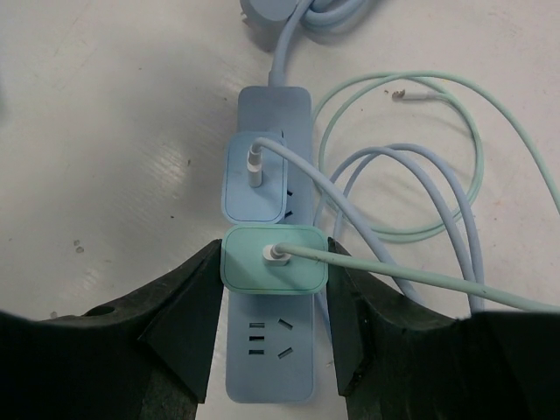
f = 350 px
Input: How much further away from here is the point at (x=436, y=38) than the green charger @ (x=293, y=278) in cm? A rough figure will do. Use a full sentence.
Output: Compared with the green charger @ (x=293, y=278), the point at (x=436, y=38) is farther from the lens by 12 cm.
Input: Could you check which is nearer to the camera, the point at (x=395, y=184) or the blue power strip @ (x=267, y=372)? Use a full sentence.
Output: For the point at (x=395, y=184) versus the blue power strip @ (x=267, y=372), closer to the camera is the blue power strip @ (x=267, y=372).
Input: Give the depth of the point at (x=31, y=171) relative to the camera. [cm] A rough figure will do. Use a full sentence.
Output: By my estimate, the point at (x=31, y=171) is 22 cm from the camera.
Input: Note to self: check how much farther the point at (x=417, y=151) is from the camera than the point at (x=311, y=402). [cm] A rough figure will do. Use a full sentence.
Output: Taking the point at (x=311, y=402) as the reference, the point at (x=417, y=151) is farther away by 4 cm.
Input: dist the blue power strip @ (x=267, y=372) to the point at (x=31, y=171) in cm? A rough figure will do. Use a full sentence.
Output: The direct distance between the blue power strip @ (x=267, y=372) and the point at (x=31, y=171) works out to 19 cm.
Input: The point at (x=118, y=234) — depth in cm? A rough figure will do. Use a full sentence.
Output: The point at (x=118, y=234) lies at roughly 21 cm from the camera.
